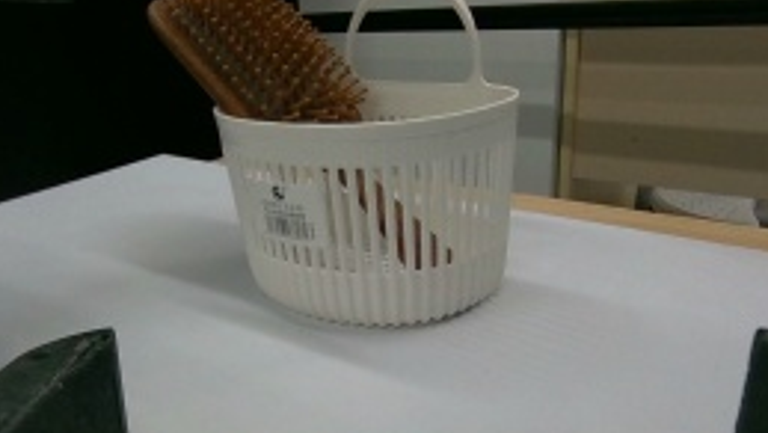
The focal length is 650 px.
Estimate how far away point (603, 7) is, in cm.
103.0
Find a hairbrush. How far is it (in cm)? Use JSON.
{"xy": [253, 51], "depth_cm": 34.3}
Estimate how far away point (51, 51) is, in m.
1.044
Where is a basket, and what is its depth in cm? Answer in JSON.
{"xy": [372, 200], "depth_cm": 28.7}
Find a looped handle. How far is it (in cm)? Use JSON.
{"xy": [461, 7], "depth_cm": 32.7}
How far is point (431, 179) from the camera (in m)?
0.285
